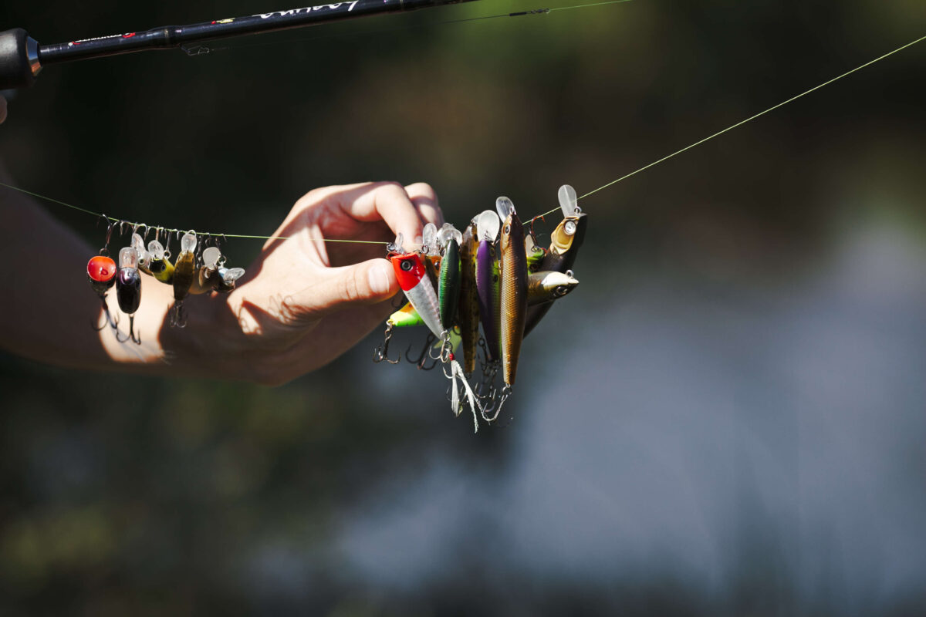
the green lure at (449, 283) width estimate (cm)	1
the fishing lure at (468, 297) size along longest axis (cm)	8
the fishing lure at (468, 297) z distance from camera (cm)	65
